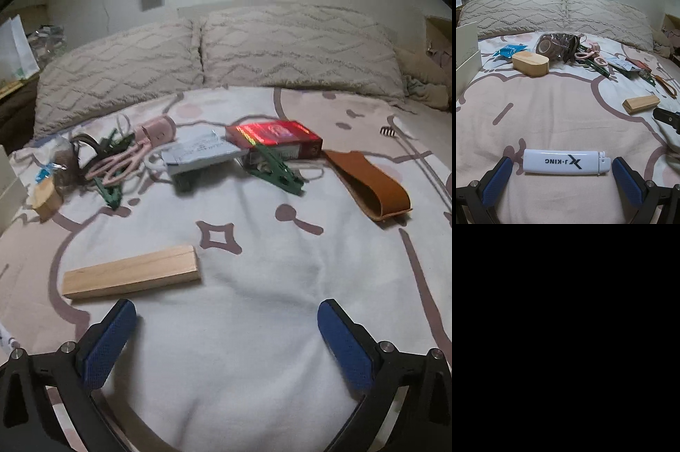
Estimate the real-world distance between the spot at pixel <477, 138> and the bed sheet at <555, 111>. (in millimetres) Just the number.
93
Judging from the image, how far is the spot at pixel <532, 222> from the spot at pixel <490, 104>, in millimetres? Just the number.
140
Which one's further back, the spot at pixel <504, 201> or the bed sheet at <555, 111>?
bed sheet at <555, 111>
What's nearer the camera in this picture, the spot at pixel <477, 138> or the spot at pixel <490, 104>?
spot at pixel <477, 138>
